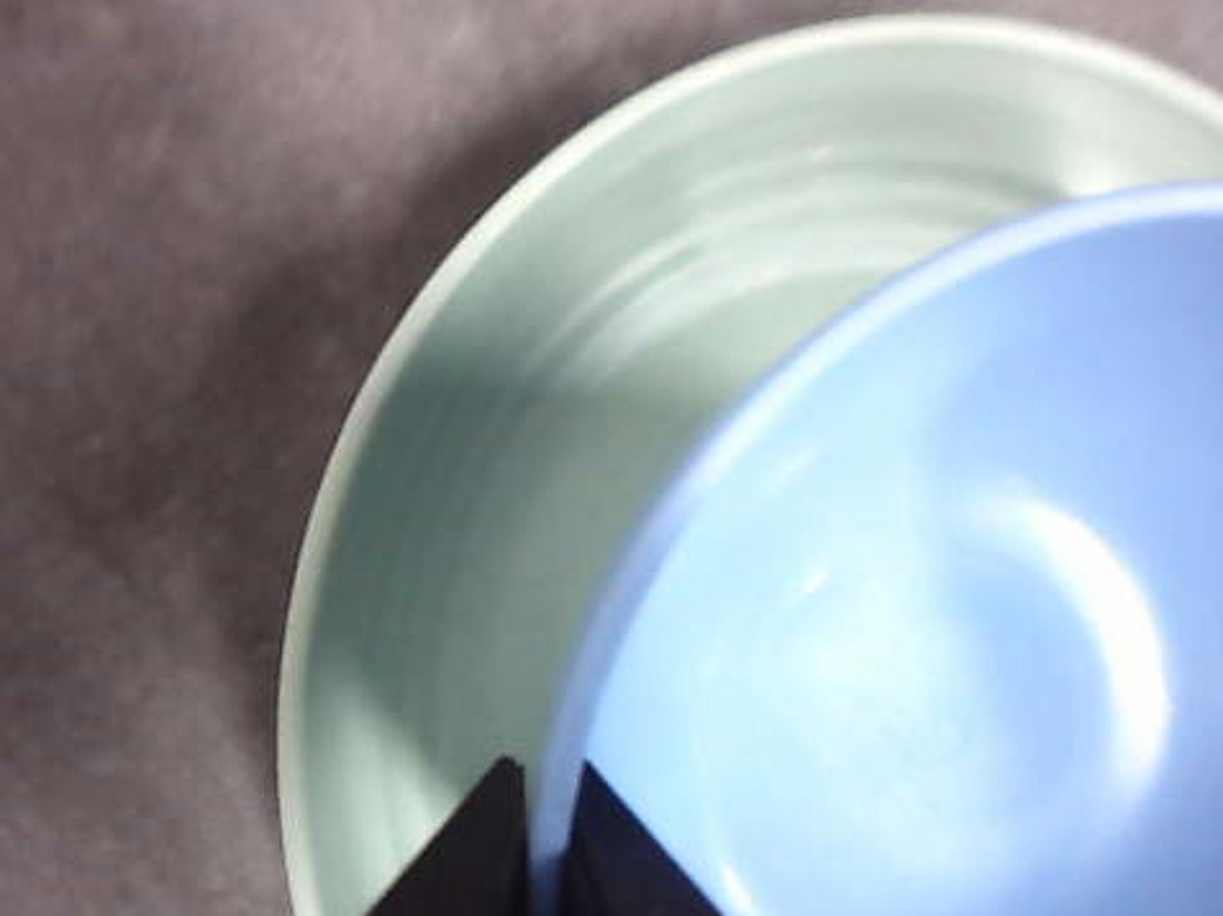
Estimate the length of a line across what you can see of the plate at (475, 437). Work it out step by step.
Actual size ≈ 14.8 cm
Edges: (281, 672), (1103, 46)
Size in pixels = √((1103 − 281)² + (672 − 46)²) = 1033 px
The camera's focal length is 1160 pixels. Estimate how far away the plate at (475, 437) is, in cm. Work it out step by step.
Distance = focal length × actual size ÷ size in pixels = 1160 × 14.8 ÷ 1033 = 16.6 cm
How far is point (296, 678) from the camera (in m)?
0.14
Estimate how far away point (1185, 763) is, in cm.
16.5
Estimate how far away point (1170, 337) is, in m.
0.14
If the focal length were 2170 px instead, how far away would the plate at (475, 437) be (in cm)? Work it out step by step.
Distance = focal length × actual size ÷ size in pixels = 2170 × 14.8 ÷ 1033 = 31.1 cm
